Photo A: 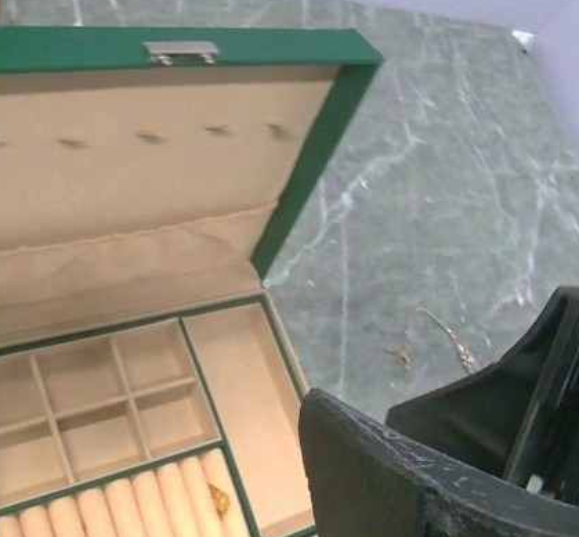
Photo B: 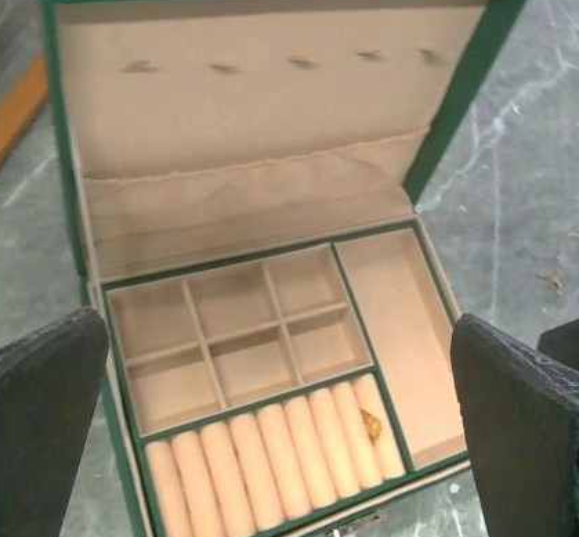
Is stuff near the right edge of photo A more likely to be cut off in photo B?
yes
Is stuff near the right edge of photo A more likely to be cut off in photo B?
yes
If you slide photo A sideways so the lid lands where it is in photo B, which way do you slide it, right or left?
right
